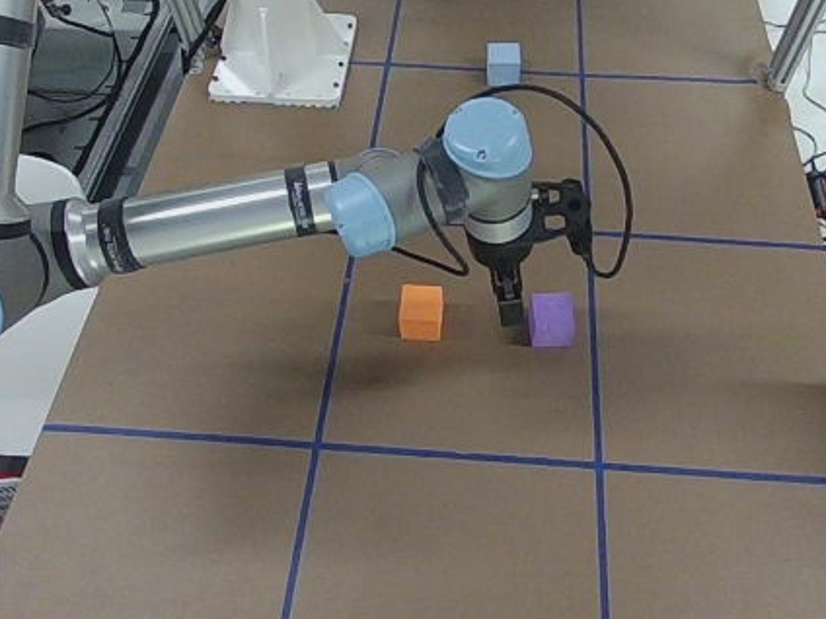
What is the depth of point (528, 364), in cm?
109.1
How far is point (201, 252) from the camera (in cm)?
75.3
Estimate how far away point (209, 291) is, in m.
1.163
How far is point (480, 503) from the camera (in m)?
0.975
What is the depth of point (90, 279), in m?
0.728
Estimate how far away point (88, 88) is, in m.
2.452
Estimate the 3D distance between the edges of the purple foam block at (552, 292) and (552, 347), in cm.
8.5
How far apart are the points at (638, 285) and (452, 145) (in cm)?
64.1
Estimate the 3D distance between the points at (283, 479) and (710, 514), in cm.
58.1
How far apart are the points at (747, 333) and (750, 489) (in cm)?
24.4
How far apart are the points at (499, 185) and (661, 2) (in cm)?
113.6
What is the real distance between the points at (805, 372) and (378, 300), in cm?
66.2
